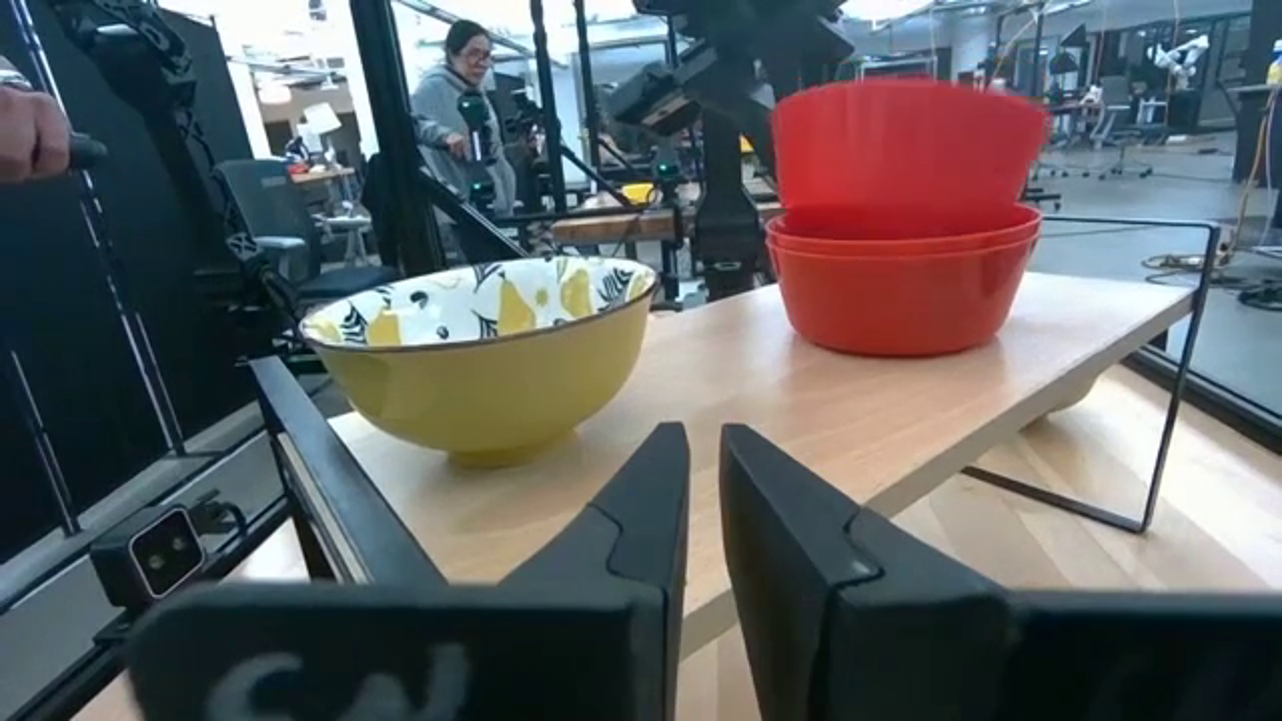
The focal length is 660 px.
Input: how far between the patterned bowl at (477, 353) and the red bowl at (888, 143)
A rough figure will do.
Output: ~19 cm.
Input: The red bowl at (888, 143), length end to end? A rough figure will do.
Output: ~11 cm.
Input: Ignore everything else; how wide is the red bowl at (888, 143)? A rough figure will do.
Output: ~5 cm.
